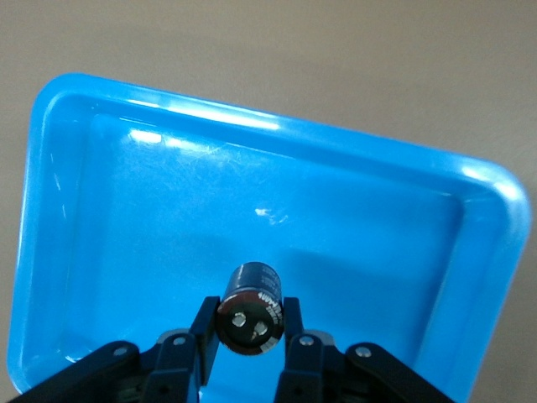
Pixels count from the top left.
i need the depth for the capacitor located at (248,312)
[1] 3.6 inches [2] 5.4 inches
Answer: [2]
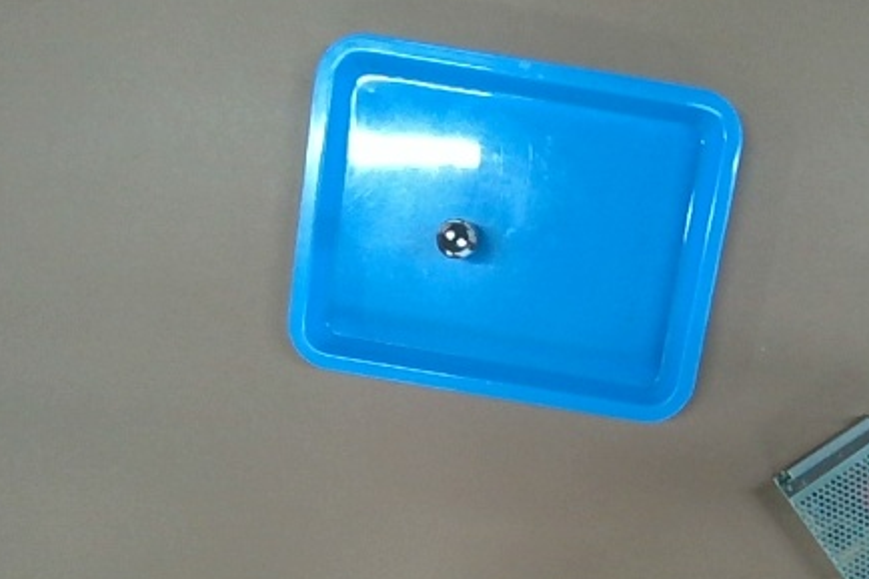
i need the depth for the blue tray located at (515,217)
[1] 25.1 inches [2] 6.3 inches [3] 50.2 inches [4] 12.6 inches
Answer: [1]
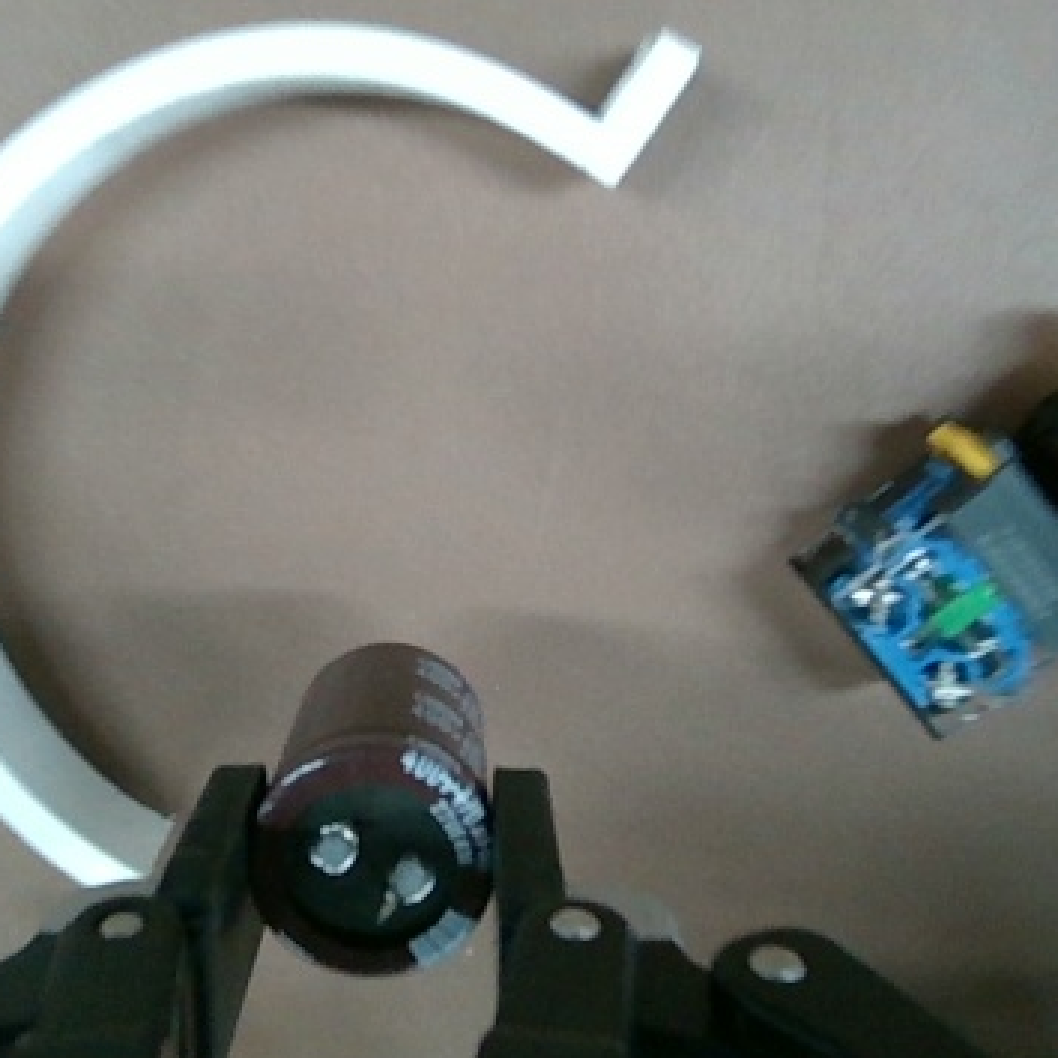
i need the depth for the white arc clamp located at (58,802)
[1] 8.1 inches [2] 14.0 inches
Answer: [1]
